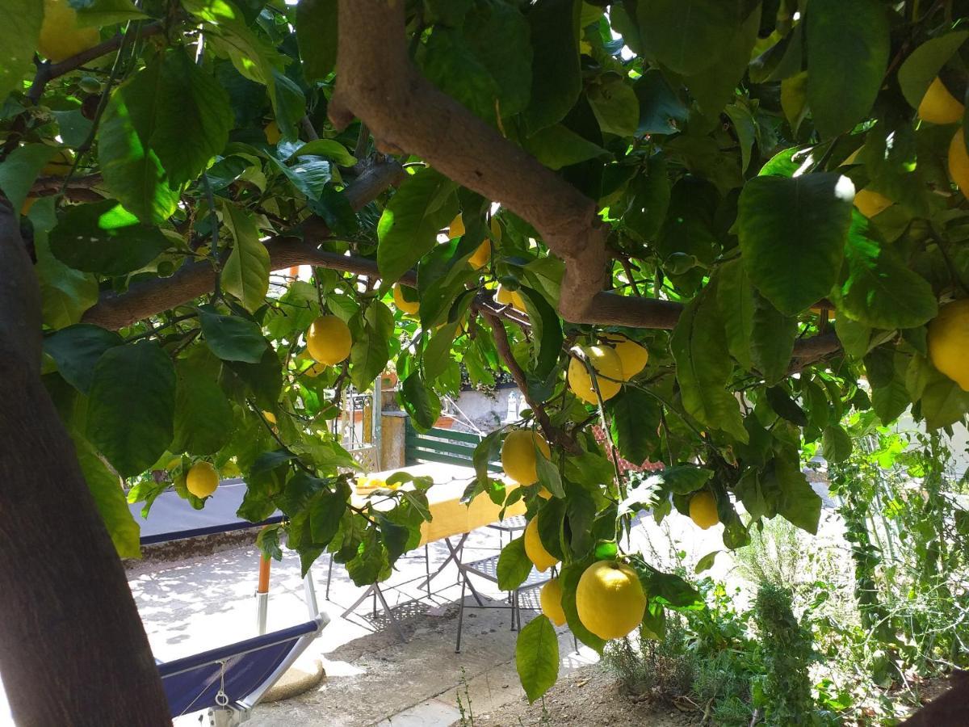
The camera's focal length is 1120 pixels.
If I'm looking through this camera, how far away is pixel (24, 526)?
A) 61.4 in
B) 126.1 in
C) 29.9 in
C)
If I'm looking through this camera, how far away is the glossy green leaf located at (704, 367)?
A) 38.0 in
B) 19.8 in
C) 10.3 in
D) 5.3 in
A)
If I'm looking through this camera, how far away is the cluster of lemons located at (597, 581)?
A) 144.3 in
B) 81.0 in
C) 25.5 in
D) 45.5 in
D)
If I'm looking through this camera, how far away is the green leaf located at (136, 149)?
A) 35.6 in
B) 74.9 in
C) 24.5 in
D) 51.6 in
A)
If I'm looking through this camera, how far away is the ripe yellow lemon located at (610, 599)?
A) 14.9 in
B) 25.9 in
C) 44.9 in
C)
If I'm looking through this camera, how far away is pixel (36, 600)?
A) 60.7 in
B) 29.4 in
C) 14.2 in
B)
